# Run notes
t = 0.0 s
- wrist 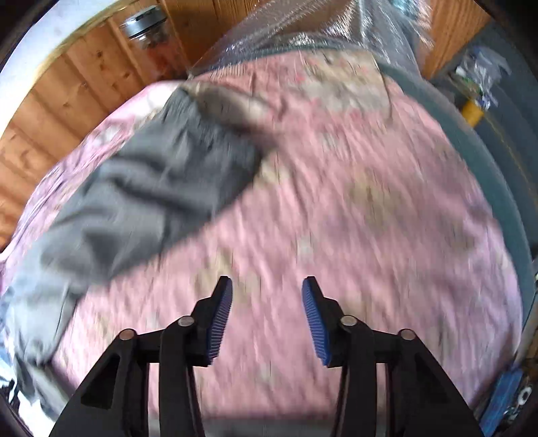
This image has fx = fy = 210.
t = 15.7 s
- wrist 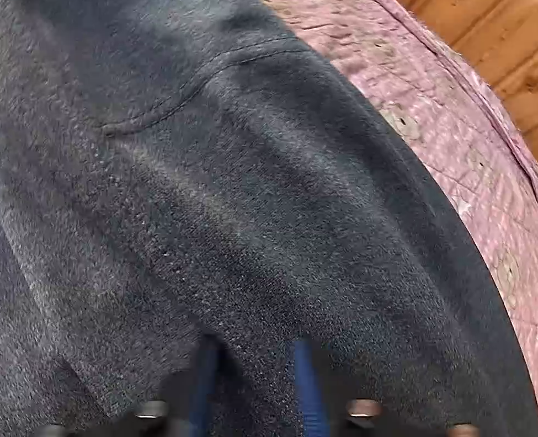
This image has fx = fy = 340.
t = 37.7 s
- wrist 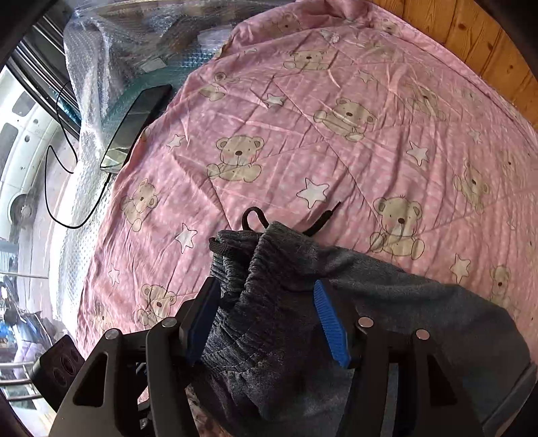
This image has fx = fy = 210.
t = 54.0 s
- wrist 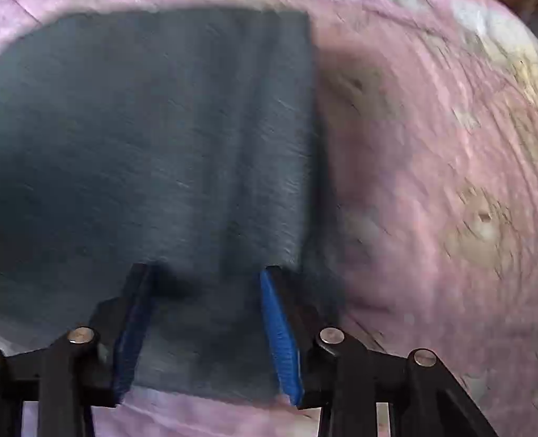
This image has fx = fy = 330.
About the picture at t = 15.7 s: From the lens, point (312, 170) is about 14cm away.
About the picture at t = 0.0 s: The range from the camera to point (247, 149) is 19cm.
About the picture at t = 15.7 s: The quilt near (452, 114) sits 35cm from the camera.
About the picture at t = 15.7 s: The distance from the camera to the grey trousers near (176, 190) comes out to 12cm.
